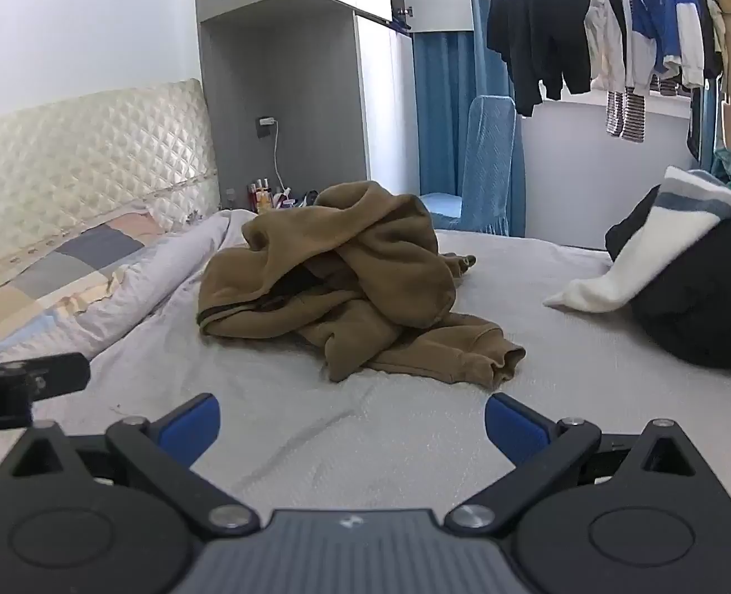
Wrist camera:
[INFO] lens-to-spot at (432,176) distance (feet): 7.9
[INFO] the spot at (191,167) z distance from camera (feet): 4.4
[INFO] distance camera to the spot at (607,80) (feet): 4.5
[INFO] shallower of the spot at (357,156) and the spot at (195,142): spot at (195,142)
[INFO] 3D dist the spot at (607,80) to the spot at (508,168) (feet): 2.2
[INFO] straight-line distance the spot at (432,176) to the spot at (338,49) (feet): 3.6
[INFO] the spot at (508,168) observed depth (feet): 6.0
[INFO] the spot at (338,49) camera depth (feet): 4.9
